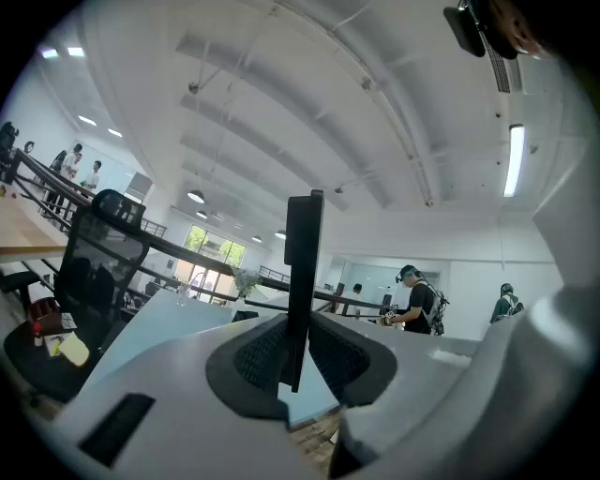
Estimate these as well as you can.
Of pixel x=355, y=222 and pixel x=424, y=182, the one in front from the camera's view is pixel x=424, y=182.
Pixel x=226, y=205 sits 20 feet from the camera.
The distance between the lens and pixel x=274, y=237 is 26 feet.
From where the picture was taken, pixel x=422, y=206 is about 9 feet away.
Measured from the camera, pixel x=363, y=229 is 13 feet away.
